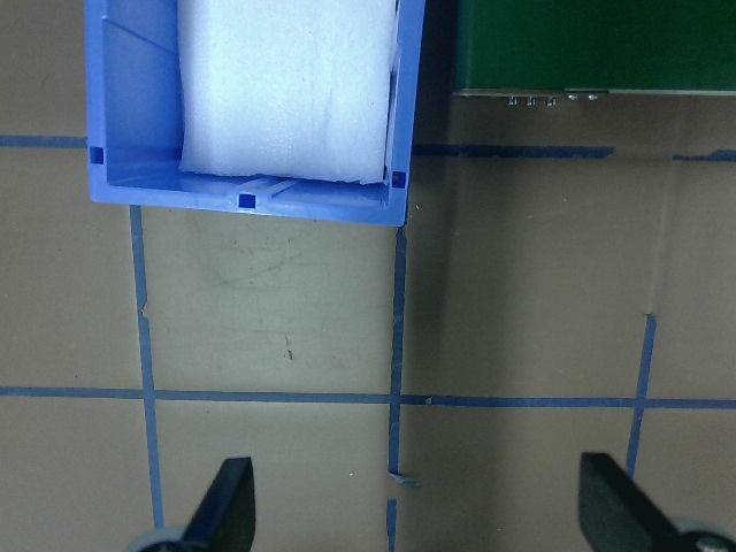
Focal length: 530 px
point (x=45, y=109)-to-point (x=627, y=465) depth gap (meters):
0.082
true distance point (x=45, y=109) to point (x=274, y=533) (meters):
0.461
point (x=698, y=516) distance from point (x=217, y=483) (meters):
0.606
more distant: point (x=217, y=483) or point (x=90, y=343):
point (x=90, y=343)
point (x=698, y=516) camera distance (meters):
0.556
sensor-to-point (x=281, y=62) distance (meters):
0.417
point (x=274, y=533) depth (from camera) (meters):
0.559
